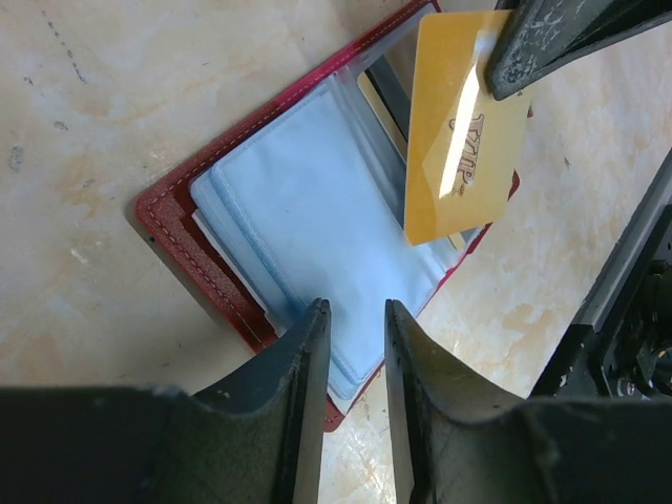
The point at (289, 308) sits 0.147 metres from the camera.
Of the point at (638, 440) and the point at (131, 280), the lower depth value goes to the point at (638, 440).
The range from the camera to the point at (33, 152) is 0.114 metres.
The depth at the point at (385, 90) is 0.172 metres.
Measured from the camera, the point at (595, 384) is 0.294 metres away.
